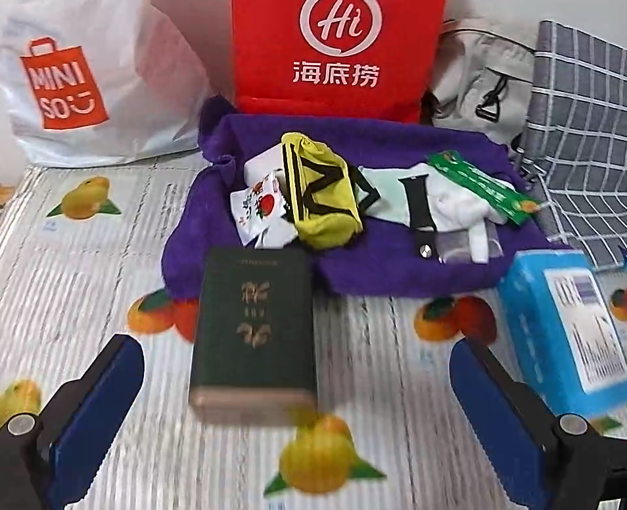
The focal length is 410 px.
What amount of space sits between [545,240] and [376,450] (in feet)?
0.873

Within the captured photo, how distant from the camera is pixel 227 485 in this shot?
247mm

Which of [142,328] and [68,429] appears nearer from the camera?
[68,429]

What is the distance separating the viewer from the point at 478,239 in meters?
0.368

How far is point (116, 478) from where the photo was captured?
23.6cm

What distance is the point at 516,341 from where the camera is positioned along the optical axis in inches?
13.04

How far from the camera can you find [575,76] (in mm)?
367

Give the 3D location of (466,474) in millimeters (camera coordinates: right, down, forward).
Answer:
(118, 170, 263)

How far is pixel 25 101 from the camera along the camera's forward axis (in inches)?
12.89

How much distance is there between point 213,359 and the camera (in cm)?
24.3

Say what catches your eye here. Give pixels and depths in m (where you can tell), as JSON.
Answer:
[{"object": "green book", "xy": [253, 334], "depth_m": 0.256}, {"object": "purple towel", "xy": [370, 258]}]

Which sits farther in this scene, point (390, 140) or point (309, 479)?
point (390, 140)

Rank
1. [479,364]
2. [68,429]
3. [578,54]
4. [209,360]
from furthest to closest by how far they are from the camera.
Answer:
[578,54], [209,360], [479,364], [68,429]

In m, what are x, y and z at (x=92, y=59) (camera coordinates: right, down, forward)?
(-0.196, -0.171, 0.290)

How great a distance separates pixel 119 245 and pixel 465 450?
357 mm

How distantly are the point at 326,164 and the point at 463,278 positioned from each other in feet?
0.556

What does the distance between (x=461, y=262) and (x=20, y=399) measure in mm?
398

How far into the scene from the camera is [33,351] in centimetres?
28.3
